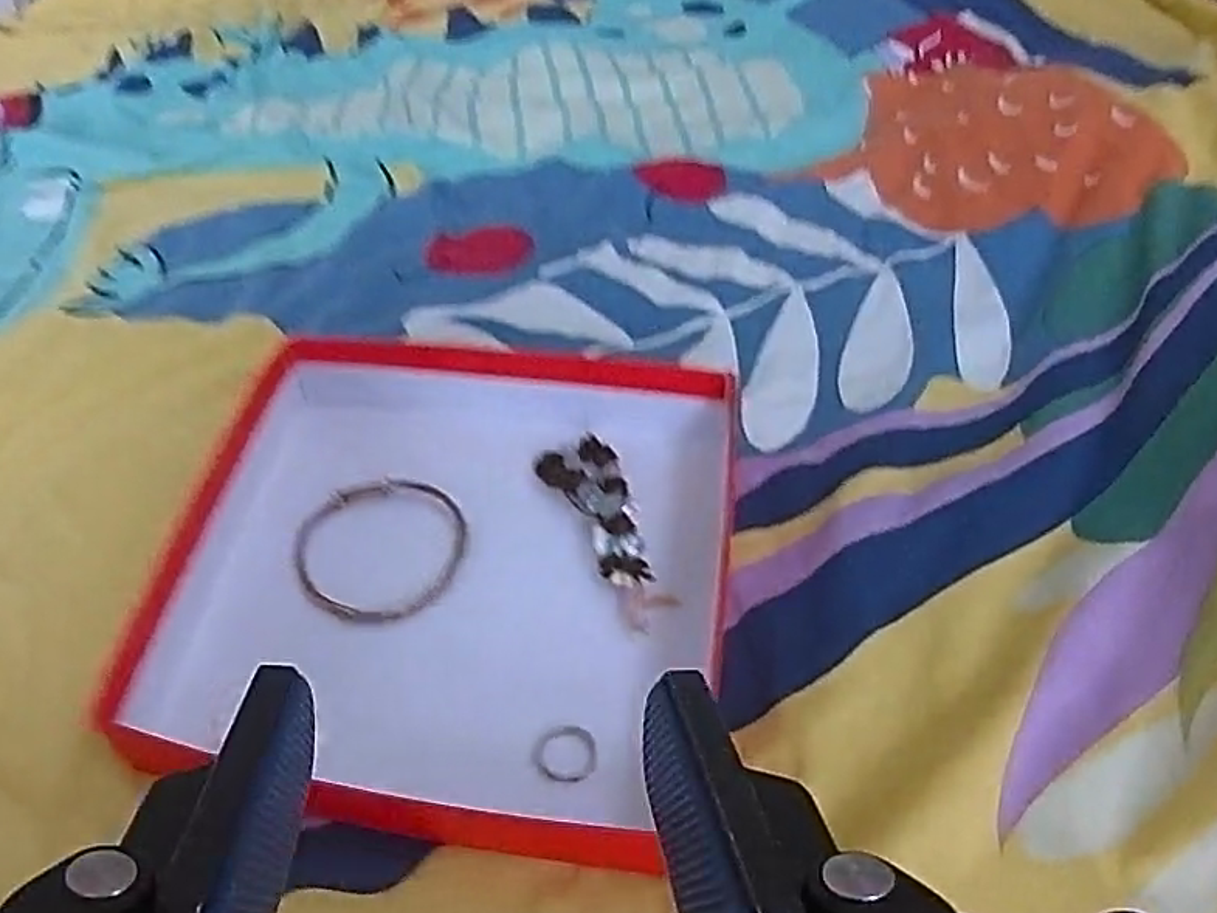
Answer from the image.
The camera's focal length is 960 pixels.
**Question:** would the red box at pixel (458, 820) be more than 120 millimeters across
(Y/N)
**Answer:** Y

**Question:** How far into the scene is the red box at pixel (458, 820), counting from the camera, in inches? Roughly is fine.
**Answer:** 11

